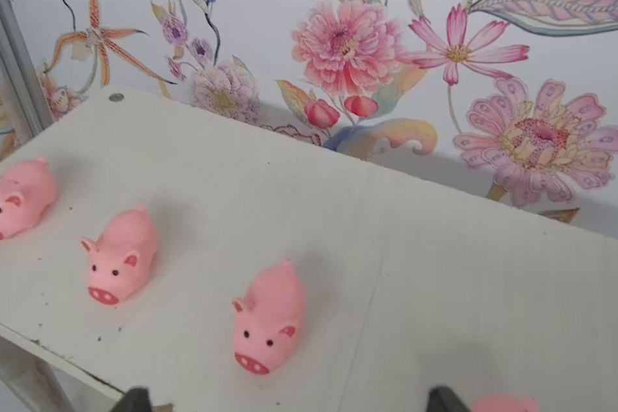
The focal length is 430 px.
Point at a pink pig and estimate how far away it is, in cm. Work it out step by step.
Pixel: (23, 192)
Opposite edges: (6, 171), (25, 230)
Apparent span = sqrt((25 - 6)**2 + (230 - 171)**2) = 62 px
Actual span ~ 3.4 cm
Depth = focal length * actual span / apparent span = 430 * 3.4 / 62 = 23.6 cm
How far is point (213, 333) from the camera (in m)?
0.219
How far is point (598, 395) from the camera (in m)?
0.206
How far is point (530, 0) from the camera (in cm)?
37.3
